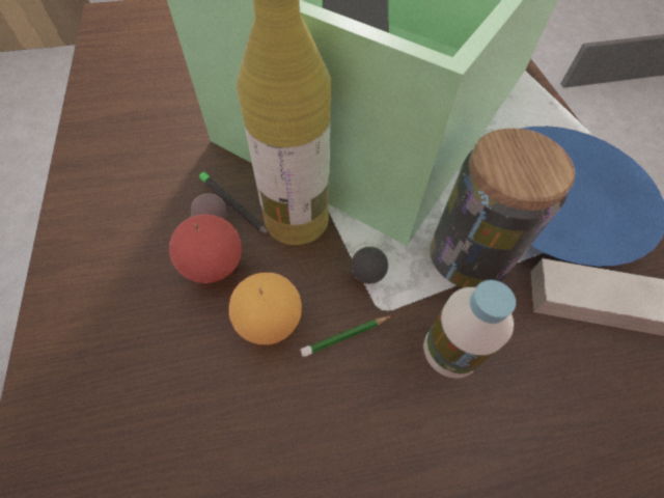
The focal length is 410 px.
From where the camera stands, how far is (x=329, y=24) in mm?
311

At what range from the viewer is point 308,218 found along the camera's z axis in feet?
1.40

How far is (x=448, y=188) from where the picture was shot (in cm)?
51.3

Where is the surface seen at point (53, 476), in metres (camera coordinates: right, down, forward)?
(-0.232, 0.190, 0.339)

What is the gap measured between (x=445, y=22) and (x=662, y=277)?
477 millimetres

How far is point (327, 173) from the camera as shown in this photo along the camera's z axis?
401 mm

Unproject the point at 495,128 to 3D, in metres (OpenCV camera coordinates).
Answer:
(0.231, -0.171, 0.574)

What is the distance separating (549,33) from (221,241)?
2.38 meters

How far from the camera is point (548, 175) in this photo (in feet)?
1.05

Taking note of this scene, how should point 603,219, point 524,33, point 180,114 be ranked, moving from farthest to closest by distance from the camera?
point 180,114 > point 603,219 > point 524,33

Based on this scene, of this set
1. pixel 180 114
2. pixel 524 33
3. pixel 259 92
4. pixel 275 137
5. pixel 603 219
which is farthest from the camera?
pixel 180 114

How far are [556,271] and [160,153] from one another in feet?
1.63

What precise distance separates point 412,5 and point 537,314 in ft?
1.73

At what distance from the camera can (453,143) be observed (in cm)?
39.3

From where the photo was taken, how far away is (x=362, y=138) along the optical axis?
38.0cm

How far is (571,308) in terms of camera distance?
40.5cm

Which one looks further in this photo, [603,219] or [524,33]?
[603,219]

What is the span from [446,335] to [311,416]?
14.2 cm

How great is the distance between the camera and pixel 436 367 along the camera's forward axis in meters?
0.39

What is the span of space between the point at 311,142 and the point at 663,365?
402 mm

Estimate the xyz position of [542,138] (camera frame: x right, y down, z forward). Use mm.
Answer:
(178, -94, 344)

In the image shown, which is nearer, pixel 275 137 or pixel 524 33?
pixel 275 137

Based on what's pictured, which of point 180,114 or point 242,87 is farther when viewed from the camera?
point 180,114
